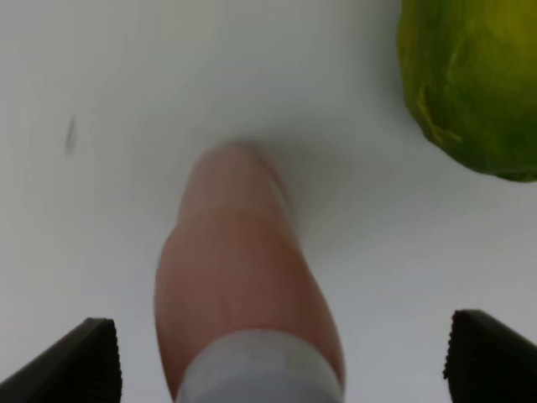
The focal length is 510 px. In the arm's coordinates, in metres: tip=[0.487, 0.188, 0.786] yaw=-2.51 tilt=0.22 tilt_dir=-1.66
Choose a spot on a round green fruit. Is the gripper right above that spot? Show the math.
Round green fruit: at (473, 83)
Spot straight below the gripper: (261, 263)
Offset right in the image ≈ 0.044 m
Offset up in the image ≈ 0.057 m
Image right, in the arm's axes = (cos(yaw), sin(yaw)) = (cos(-2.51), sin(-2.51)) = (-0.807, -0.590)
Image up, in the arm's axes = (-sin(yaw), cos(yaw)) = (0.590, -0.807)
Move = offset right × image right + offset up × image up = 0.044 × (-0.807, -0.590) + 0.057 × (0.590, -0.807) = (-0.002, -0.072) m
Goal = tip + move = (0.487, 0.188) + (-0.002, -0.072) = (0.485, 0.116) m
Length of the move = √((-0.002)² + (-0.072)²) = 0.072 m
Lined up (within 0.02 m)? 0.072 ≥ 0.02, so no
